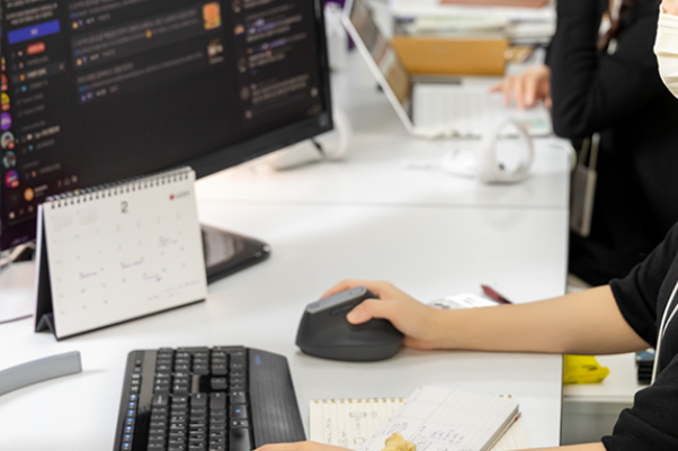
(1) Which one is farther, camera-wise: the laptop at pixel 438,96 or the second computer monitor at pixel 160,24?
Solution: The laptop.
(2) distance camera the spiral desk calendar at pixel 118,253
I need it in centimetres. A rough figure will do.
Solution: 179 cm.
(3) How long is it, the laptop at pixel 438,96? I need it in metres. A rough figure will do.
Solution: 0.38 m.
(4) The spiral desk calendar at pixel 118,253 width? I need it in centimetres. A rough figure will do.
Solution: 20 cm.
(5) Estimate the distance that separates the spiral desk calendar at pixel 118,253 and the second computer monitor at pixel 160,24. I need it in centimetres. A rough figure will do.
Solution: 28 cm.
